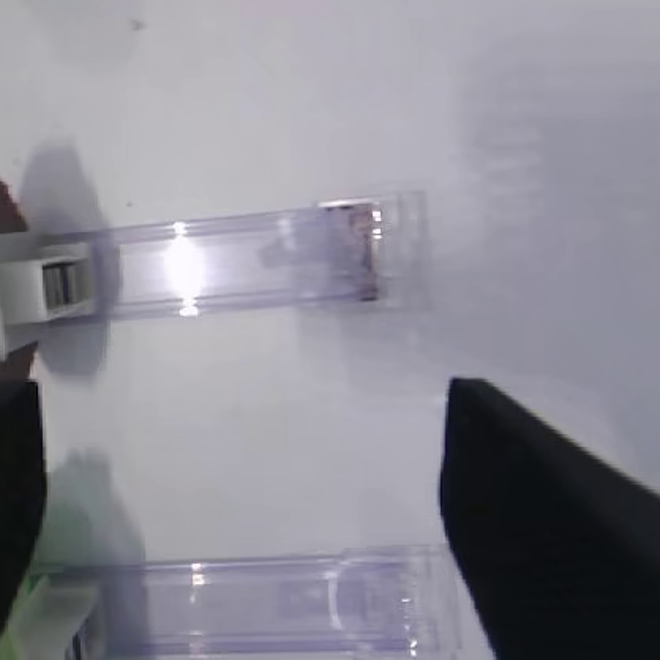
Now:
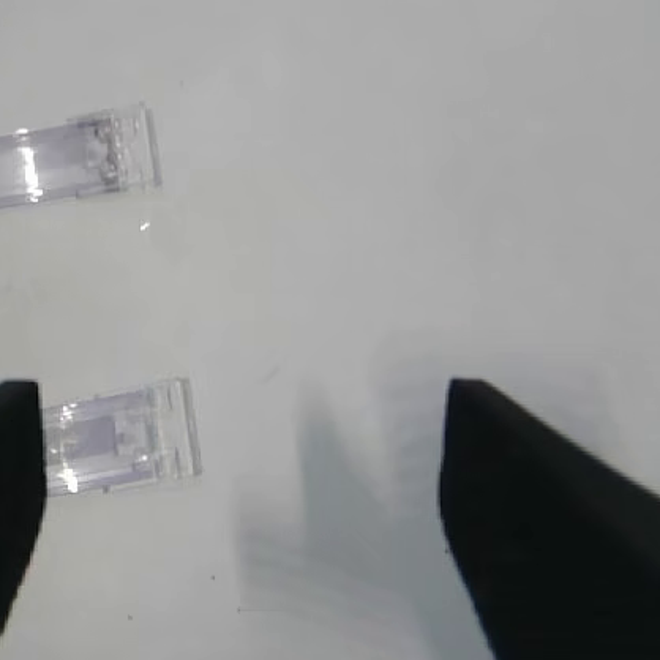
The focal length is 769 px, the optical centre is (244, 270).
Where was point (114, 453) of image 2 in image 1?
[363, 616]
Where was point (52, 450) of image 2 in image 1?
[293, 601]
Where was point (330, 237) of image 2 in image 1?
[651, 395]
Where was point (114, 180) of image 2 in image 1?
[370, 288]
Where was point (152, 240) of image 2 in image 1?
[415, 373]
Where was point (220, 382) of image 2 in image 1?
hidden
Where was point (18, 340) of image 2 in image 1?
[252, 475]
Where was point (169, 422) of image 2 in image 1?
[426, 593]
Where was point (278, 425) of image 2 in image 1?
hidden
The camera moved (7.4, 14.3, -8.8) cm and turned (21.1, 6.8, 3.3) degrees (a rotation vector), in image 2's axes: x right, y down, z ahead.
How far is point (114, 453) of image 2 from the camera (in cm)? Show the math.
Same point in image 1: (363, 616)
Lens distortion: small
Without the rotation = (363, 616) rotated by (-21.1, -6.8, -3.3) degrees = (325, 1030)
Disparity in y = 1030 - 453 = 577 px
Pixels from centre = 1030 - 270 = 760 px
Depth = (focal length · move down - pixels from centre · move ahead) / disparity = (769 · 14.3 - 760 · (-8.8)) / 577 = (10996.7 - (-6688)) / 577 = 17684.7 / 577 = 30.6 cm
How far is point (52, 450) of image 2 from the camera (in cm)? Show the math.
Same point in image 1: (293, 601)
Lens distortion: small
Without the rotation = (293, 601) rotated by (-21.1, -6.8, -3.3) degrees = (236, 1019)
Disparity in y = 1019 - 450 = 569 px
Pixels from centre = 1019 - 270 = 749 px
Depth = (focal length · move down - pixels from centre · move ahead) / disparity = (769 · 14.3 - 749 · (-8.8)) / 569 = (10996.7 - (-6591.2)) / 569 = 17587.9 / 569 = 30.9 cm
